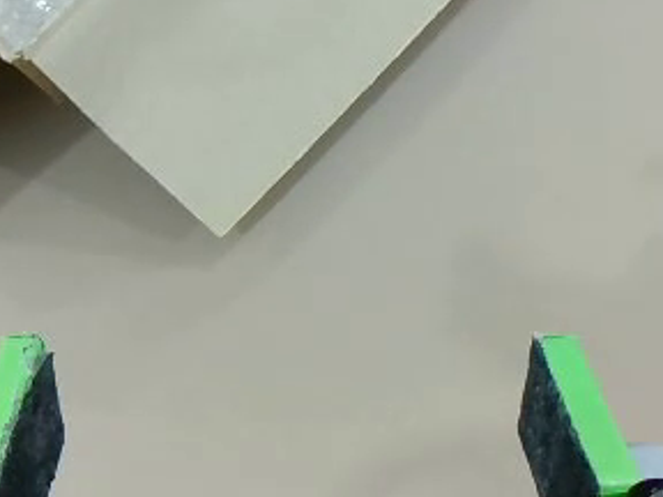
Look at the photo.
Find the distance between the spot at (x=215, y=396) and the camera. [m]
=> The camera is separated from the spot at (x=215, y=396) by 0.414 m.
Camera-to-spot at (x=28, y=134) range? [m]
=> The depth of the spot at (x=28, y=134) is 0.410 m.
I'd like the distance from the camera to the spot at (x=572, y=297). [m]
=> Looking through the camera, the spot at (x=572, y=297) is about 0.428 m away.
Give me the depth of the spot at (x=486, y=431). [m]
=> Looking through the camera, the spot at (x=486, y=431) is about 0.423 m away.
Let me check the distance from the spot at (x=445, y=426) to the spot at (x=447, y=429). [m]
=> Between the spot at (x=445, y=426) and the spot at (x=447, y=429), the distance is 0.002 m.
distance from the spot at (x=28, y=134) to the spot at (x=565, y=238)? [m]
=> The real-world distance between the spot at (x=28, y=134) and the spot at (x=565, y=238) is approximately 0.286 m.
